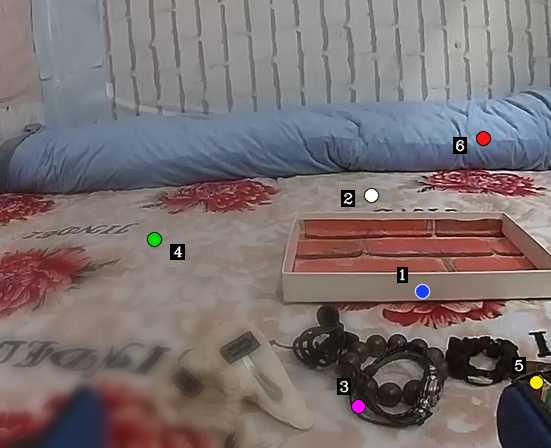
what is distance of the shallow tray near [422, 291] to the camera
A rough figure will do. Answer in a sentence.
It's 495 millimetres away.

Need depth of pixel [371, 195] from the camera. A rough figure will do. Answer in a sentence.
That's 931 millimetres.

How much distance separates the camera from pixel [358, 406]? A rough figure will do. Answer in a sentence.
I'd estimate 340 millimetres.

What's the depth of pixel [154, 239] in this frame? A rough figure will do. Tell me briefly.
Estimated at 774 millimetres.

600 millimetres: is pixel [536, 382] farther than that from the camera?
No

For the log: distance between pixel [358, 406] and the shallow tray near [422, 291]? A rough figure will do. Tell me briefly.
193 millimetres

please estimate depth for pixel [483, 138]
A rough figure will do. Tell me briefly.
Close to 1096 millimetres.

